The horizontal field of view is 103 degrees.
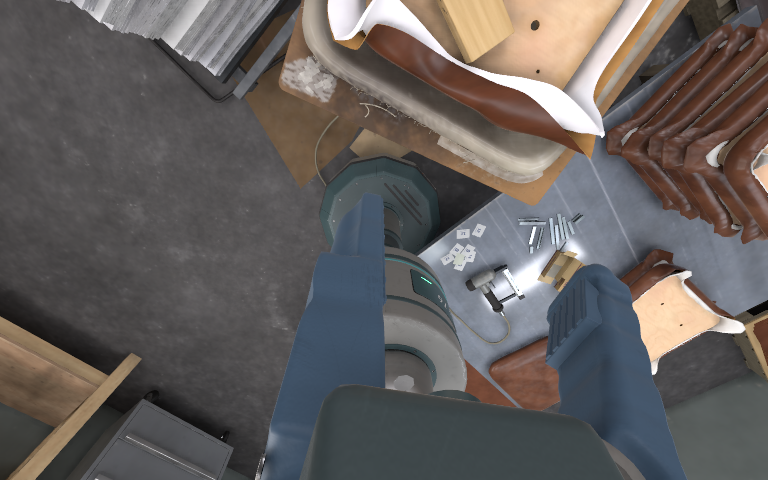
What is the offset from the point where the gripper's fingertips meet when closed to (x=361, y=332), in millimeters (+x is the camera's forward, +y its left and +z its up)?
(-80, 2, -28)

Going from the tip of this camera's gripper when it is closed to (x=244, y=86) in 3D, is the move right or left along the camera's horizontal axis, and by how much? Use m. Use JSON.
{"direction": "left", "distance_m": 0.515}

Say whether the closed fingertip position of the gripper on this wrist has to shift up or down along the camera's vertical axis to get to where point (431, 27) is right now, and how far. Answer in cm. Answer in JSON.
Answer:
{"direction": "up", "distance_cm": 31.7}

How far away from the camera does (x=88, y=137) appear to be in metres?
1.340

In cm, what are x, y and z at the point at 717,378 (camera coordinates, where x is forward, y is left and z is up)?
(203.5, -220.1, -91.4)

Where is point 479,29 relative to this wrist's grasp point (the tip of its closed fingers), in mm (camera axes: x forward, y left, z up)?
(293, -141, 295)

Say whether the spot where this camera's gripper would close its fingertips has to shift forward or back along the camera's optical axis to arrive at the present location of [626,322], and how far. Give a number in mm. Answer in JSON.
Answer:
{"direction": "back", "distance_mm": 40}

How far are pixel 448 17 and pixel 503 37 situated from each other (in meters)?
0.085

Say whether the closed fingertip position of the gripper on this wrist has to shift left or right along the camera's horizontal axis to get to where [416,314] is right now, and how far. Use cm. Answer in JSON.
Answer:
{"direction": "right", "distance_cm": 6.1}

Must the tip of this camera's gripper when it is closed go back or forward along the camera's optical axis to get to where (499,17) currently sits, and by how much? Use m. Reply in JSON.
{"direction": "forward", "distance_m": 0.286}

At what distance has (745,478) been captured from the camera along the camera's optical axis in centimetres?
173.8

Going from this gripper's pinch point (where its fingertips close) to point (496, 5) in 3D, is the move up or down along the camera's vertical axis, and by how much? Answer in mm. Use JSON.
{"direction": "up", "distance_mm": 321}

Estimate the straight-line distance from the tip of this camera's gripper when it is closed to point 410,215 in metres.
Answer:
1.156

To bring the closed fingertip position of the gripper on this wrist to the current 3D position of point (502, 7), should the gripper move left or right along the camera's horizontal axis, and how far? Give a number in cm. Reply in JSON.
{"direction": "right", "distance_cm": 17.0}

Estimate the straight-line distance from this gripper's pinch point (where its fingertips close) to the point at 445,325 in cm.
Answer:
47.4

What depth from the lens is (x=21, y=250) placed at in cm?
158.0

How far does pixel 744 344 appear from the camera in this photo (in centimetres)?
181.1

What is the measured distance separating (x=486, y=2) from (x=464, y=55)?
0.223ft

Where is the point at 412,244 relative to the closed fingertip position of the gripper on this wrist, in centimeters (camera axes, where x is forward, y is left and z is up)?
(120.6, -12.9, -2.7)

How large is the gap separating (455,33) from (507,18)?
72 mm
